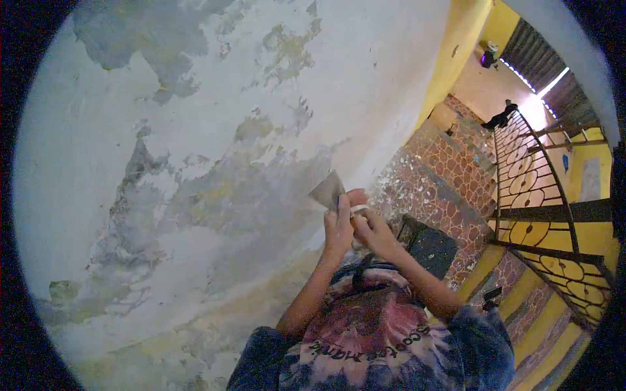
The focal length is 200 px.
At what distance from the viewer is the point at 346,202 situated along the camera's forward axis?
359mm

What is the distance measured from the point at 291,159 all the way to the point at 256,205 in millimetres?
95

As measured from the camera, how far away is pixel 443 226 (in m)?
1.218

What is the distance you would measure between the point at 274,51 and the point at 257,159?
134 mm

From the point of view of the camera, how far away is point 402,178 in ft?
4.425

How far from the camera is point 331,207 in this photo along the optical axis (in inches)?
14.07

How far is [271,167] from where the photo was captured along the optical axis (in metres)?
0.278

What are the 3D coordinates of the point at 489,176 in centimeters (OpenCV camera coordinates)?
(179.4, -16.4, 155.3)

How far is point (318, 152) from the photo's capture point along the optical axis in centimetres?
37.3

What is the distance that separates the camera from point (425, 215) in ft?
4.188

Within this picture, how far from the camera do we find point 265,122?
202mm

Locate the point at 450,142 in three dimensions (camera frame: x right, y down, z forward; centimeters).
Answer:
(136.8, -52.4, 172.7)

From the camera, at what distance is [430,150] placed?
4.978ft

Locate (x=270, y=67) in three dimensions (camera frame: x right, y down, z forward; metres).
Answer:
(-0.045, -0.112, 0.151)
